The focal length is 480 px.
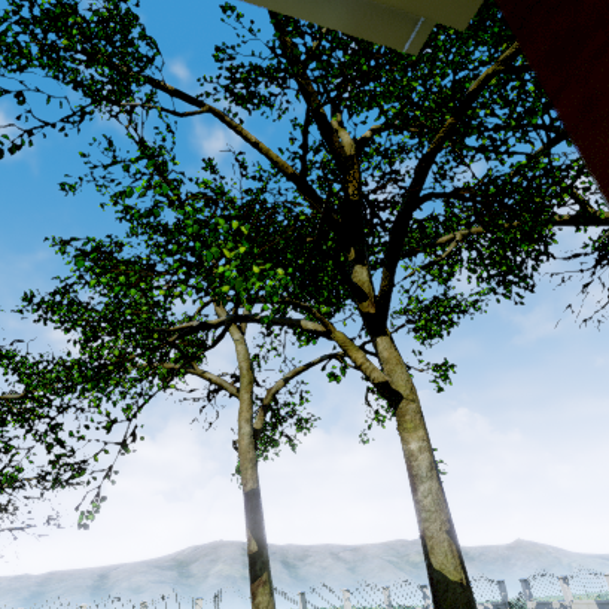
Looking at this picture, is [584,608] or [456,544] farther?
[584,608]

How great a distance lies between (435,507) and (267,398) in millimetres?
17474

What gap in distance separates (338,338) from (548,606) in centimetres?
3063

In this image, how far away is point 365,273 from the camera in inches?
514

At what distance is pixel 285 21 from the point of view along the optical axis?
1020 cm

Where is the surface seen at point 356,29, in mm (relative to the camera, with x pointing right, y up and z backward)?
(72, 407, -727)

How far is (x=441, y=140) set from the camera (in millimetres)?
10784

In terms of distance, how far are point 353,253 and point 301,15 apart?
1280 centimetres

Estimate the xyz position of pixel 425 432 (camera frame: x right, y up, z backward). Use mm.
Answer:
(2534, -2788, -10479)

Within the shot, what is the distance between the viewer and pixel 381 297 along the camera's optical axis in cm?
1190

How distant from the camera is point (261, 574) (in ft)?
70.0

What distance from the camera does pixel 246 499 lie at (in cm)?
2284

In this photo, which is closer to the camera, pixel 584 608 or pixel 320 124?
pixel 320 124

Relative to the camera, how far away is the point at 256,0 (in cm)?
67

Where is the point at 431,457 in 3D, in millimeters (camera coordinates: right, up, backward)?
(2572, -3220, -10118)

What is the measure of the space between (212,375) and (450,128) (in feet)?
67.3

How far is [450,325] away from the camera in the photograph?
1301 inches

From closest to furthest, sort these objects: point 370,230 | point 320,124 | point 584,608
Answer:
point 370,230
point 320,124
point 584,608

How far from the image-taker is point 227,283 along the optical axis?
7331 mm

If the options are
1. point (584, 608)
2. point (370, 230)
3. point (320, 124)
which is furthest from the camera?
point (584, 608)

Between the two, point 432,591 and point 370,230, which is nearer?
point 432,591

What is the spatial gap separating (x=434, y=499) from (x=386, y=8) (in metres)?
10.1

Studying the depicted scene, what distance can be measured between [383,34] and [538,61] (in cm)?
58
